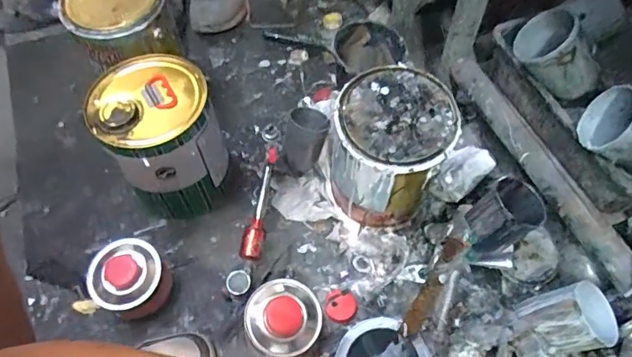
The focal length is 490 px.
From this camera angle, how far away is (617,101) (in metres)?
0.58

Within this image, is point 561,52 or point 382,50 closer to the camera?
point 561,52

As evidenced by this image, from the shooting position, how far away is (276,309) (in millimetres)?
642

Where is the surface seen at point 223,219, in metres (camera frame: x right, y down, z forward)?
(-0.151, 0.067, 0.797)

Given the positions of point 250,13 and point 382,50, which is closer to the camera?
point 382,50

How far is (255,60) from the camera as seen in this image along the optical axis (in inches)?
39.67

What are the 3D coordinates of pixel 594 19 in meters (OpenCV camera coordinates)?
(0.381, -0.217, 0.666)

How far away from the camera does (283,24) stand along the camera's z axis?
1.08 meters

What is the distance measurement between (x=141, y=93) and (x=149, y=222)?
233 millimetres

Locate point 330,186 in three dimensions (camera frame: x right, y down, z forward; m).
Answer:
(0.025, 0.014, 0.827)

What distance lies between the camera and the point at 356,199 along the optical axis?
727 mm

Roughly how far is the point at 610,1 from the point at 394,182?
0.39 metres

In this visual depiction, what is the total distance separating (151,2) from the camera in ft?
2.51

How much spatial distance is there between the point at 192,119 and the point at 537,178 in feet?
1.61

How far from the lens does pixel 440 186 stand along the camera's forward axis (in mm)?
822

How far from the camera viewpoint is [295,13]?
3.526 feet

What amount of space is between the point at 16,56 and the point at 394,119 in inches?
33.99

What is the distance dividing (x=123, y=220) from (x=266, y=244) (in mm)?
260

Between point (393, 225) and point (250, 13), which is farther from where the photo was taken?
point (250, 13)

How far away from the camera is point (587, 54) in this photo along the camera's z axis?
23.26 inches

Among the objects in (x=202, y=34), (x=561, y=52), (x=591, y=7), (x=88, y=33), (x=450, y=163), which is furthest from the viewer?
(x=202, y=34)

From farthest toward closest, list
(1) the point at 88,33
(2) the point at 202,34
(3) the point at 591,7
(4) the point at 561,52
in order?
(2) the point at 202,34, (1) the point at 88,33, (3) the point at 591,7, (4) the point at 561,52

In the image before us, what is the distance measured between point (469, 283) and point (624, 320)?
20.3 cm
